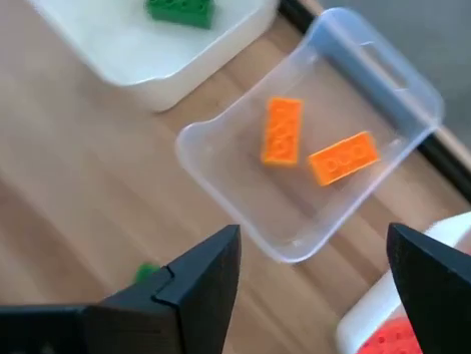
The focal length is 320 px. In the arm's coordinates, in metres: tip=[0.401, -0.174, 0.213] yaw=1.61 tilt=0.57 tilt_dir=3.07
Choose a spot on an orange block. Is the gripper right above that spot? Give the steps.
Orange block: at (348, 155)
Spot straight below the gripper: (280, 245)
Gap right in the picture ≈ 0.065 m
Gap up in the picture ≈ 0.088 m
Picture right, in the arm's axes = (cos(yaw), sin(yaw)) = (cos(1.61), sin(1.61)) = (-0.039, 0.999)
Picture up, in the arm's axes = (-sin(yaw), cos(yaw)) = (-0.999, -0.039)
Move = gap right · picture right + gap up · picture up = 0.065 · (-0.039, 0.999) + 0.088 · (-0.999, -0.039) = (-0.090, 0.062) m
Goal = tip + move = (0.401, -0.174) + (-0.090, 0.062) = (0.311, -0.112) m
Length of the move = √((-0.090)² + 0.062²) = 0.109 m
Lined up (within 0.02 m)? 0.109 ≥ 0.02, so no
